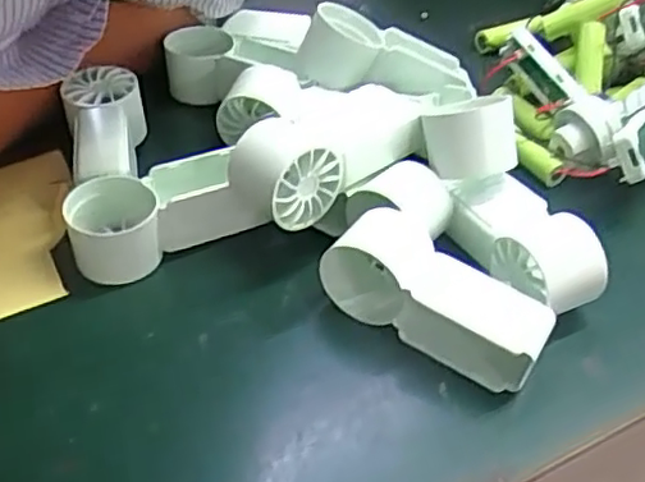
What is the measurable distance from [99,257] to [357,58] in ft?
0.565

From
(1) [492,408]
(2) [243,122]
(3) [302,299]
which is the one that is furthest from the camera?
(2) [243,122]

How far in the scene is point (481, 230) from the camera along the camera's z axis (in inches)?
13.01

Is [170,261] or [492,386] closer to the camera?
[492,386]

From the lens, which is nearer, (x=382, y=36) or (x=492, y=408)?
(x=492, y=408)

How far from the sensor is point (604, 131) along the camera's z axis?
0.370 meters

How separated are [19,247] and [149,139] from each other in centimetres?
9.8

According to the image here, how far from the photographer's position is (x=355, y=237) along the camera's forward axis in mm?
316

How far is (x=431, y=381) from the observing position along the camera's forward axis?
0.995ft

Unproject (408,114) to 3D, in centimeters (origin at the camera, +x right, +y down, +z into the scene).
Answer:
(4.0, -5.9, 35.5)

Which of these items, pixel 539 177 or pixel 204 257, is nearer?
pixel 204 257

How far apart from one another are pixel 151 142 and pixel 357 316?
0.540ft

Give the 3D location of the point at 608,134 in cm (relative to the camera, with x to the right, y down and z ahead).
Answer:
(13.8, -5.1, 36.8)

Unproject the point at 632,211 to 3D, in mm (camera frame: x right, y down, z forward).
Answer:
(184, -17, 451)

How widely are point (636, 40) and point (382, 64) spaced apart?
145mm

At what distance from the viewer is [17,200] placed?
36.7 cm

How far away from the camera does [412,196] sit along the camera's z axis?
0.347 m

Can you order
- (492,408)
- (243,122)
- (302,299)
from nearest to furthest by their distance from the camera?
(492,408) < (302,299) < (243,122)

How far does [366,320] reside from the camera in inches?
12.68

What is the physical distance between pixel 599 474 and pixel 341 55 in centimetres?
24.3

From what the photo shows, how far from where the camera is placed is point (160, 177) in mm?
345

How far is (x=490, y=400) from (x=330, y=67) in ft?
0.648

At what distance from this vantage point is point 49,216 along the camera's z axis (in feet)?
1.186
